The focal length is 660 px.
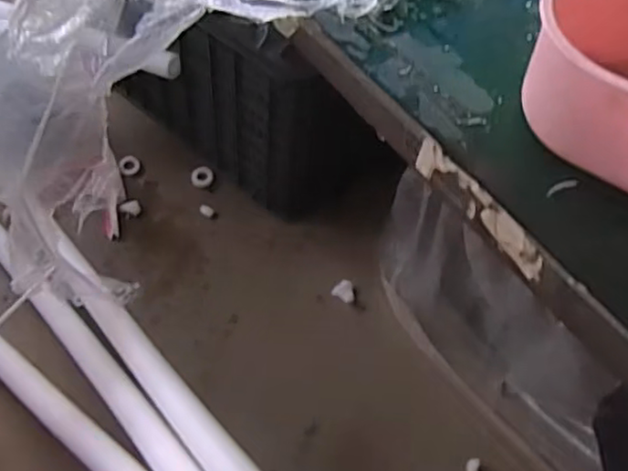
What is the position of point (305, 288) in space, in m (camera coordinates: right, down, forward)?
(-0.018, 0.095, 1.185)

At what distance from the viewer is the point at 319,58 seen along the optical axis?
563mm

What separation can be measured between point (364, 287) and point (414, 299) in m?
0.10

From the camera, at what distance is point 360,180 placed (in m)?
1.19

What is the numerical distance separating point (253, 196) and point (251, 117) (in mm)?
219

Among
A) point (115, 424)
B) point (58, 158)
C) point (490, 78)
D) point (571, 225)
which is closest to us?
point (571, 225)

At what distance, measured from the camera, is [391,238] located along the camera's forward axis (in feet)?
3.84

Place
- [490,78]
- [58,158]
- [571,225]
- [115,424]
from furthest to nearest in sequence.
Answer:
1. [115,424]
2. [58,158]
3. [490,78]
4. [571,225]

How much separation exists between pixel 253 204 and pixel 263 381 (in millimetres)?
345

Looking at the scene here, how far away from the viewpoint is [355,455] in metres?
1.05

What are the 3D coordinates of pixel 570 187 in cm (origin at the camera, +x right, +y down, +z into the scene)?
(16.7, -3.2, 44.7)

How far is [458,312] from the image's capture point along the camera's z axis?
108.1 centimetres

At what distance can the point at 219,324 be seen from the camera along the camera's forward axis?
1.13 metres

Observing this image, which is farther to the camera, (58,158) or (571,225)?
(58,158)

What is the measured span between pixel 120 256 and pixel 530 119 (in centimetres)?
87.4

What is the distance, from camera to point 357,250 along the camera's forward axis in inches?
47.21

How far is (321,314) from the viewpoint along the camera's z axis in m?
1.16

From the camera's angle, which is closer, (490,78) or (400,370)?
(490,78)

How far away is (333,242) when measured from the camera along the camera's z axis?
120.8 centimetres

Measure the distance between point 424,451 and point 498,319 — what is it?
0.777ft

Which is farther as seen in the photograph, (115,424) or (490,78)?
(115,424)

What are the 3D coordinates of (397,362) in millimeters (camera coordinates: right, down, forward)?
(135, 210, 1115)

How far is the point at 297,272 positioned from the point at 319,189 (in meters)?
0.16
